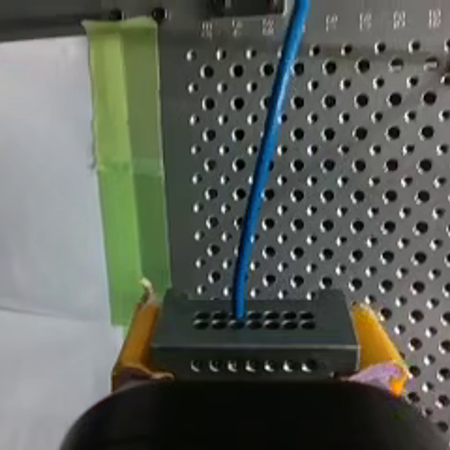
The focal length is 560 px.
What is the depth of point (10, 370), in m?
0.473
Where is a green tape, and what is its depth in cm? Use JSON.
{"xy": [122, 42], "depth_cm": 37.9}
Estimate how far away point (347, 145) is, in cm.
36.4
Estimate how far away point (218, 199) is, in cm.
39.1
